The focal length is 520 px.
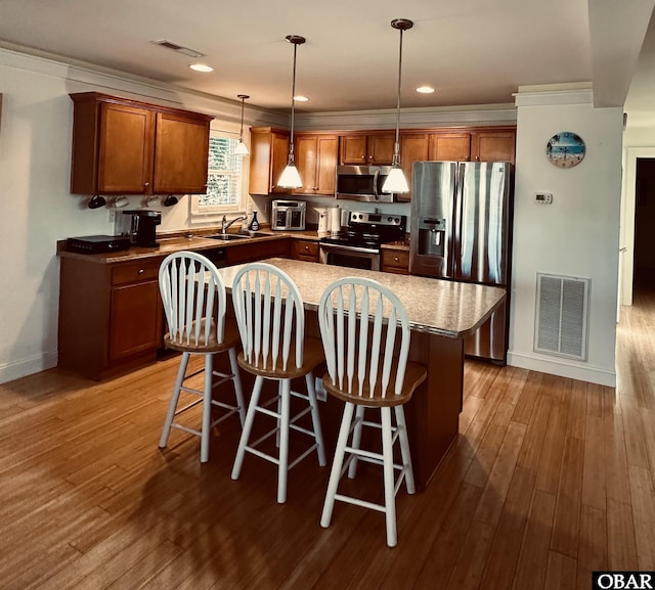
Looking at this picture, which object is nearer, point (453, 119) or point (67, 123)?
point (67, 123)

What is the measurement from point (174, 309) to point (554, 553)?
6.67ft

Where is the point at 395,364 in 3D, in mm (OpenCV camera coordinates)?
(316, 323, 2418)

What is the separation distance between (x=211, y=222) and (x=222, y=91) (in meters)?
1.32

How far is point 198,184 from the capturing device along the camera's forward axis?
477 centimetres

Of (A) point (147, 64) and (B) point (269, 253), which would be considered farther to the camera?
(B) point (269, 253)

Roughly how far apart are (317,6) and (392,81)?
5.55 ft

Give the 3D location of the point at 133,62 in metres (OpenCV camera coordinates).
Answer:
(-1.45, -1.74, 3.89)

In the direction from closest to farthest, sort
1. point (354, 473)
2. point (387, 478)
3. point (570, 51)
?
point (387, 478) < point (354, 473) < point (570, 51)

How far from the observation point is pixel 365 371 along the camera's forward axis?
228 centimetres

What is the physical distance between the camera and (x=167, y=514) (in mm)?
2271

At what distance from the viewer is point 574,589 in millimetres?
1889

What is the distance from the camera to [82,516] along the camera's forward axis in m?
2.23

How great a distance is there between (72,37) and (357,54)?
1824 millimetres

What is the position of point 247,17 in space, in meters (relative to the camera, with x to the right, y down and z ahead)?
(-0.43, -1.49, 2.80)

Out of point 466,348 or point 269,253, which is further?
point 269,253

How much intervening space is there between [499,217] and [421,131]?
4.67ft

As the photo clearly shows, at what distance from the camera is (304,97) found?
5.00m

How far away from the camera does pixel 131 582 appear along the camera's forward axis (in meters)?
1.86

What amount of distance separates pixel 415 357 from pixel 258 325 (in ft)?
2.51

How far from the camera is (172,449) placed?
284 centimetres

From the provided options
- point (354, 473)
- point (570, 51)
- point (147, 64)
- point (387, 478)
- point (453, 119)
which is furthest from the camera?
point (453, 119)

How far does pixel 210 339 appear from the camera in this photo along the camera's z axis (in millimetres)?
2676
